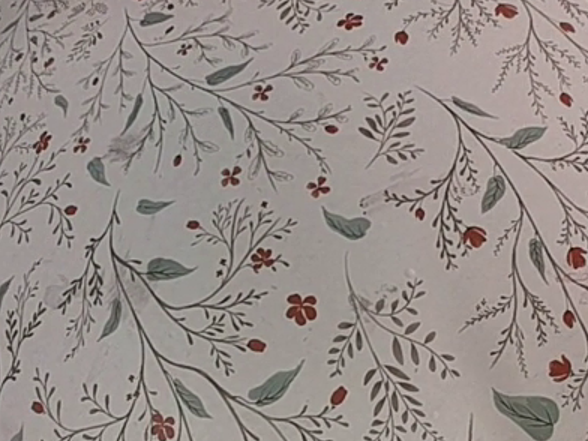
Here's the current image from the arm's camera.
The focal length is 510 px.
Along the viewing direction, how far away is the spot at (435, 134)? around 27 centimeters
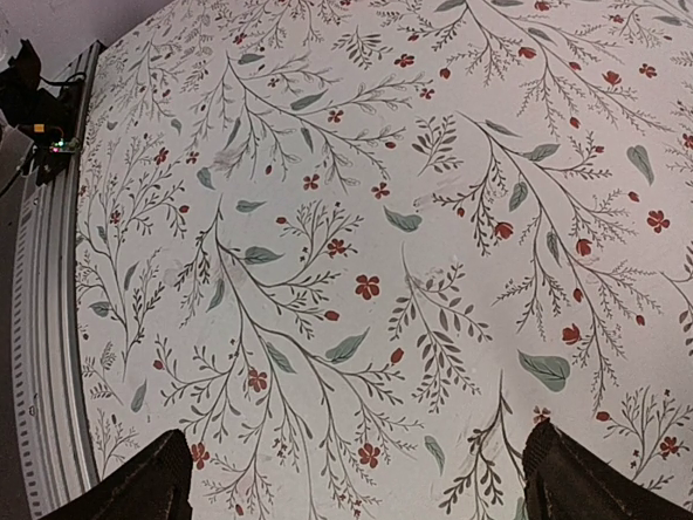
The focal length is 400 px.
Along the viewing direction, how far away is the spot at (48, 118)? around 42 centimeters
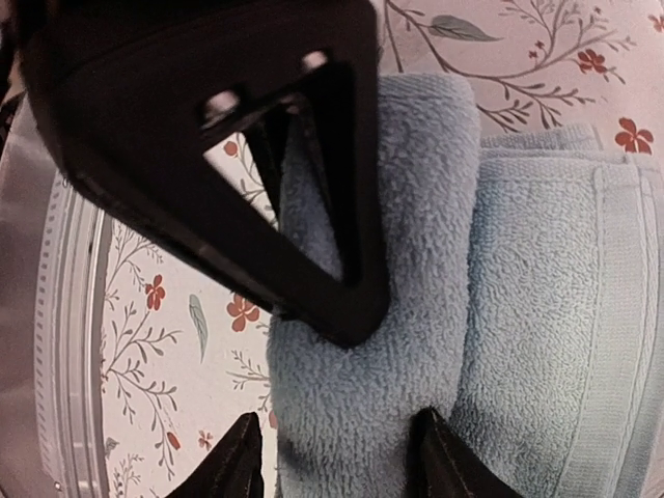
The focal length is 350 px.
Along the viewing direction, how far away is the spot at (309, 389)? around 8 centimeters
